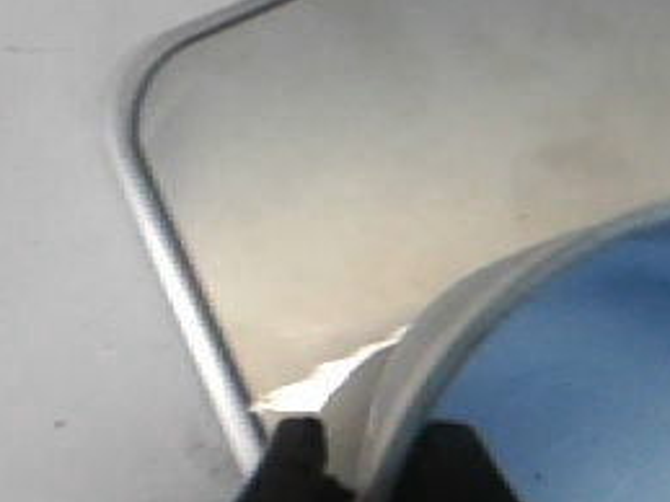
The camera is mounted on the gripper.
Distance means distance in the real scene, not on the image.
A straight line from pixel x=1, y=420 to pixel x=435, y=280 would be 10.5 centimetres long.
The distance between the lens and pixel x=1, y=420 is 28.9 centimetres.
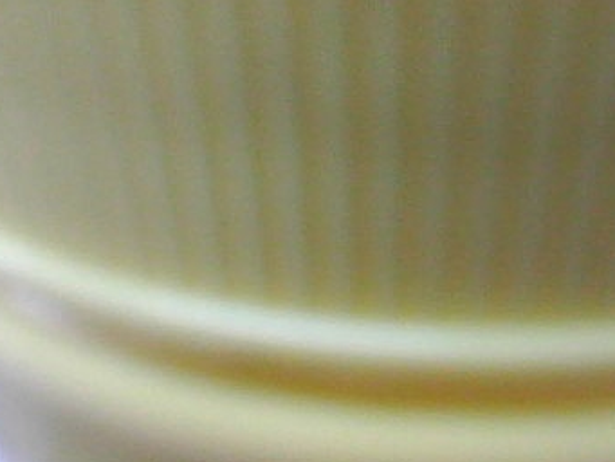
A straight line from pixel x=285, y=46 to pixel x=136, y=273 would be 5.5 centimetres long.
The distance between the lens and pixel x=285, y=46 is 12.9 centimetres.
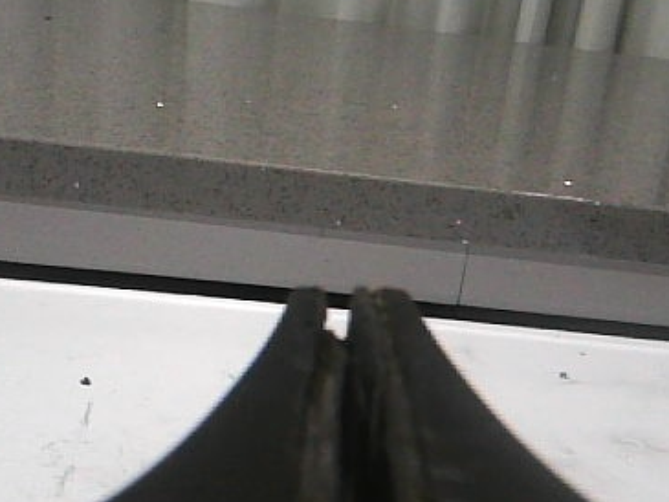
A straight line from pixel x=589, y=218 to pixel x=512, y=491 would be 53.1 centimetres long.
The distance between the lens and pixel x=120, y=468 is 43.8 centimetres.
